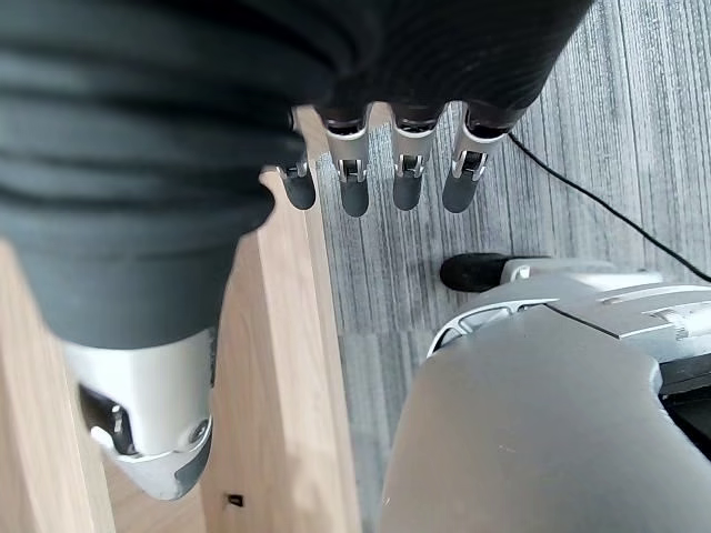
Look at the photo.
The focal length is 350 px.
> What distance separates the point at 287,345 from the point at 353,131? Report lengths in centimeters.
57 centimeters
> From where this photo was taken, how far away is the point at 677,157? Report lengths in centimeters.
49 centimeters
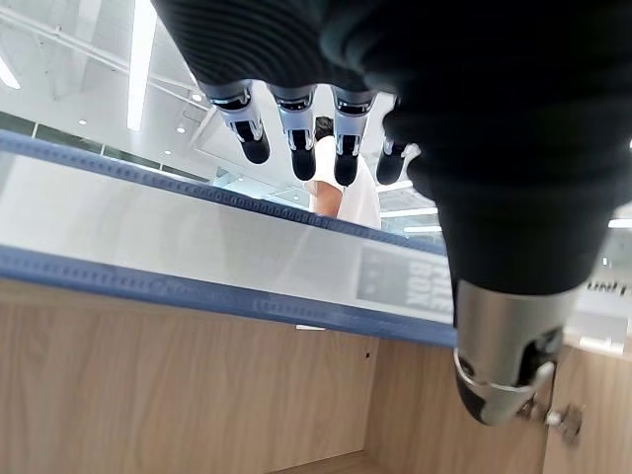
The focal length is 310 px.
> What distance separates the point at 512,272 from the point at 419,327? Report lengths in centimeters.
7 centimeters
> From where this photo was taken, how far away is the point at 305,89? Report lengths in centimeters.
10 centimeters
